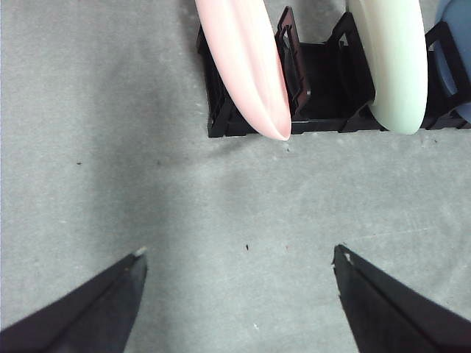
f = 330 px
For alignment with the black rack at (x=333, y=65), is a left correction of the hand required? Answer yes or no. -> no
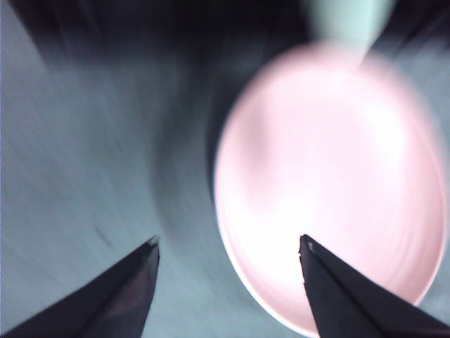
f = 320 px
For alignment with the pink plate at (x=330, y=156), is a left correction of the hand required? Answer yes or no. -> no
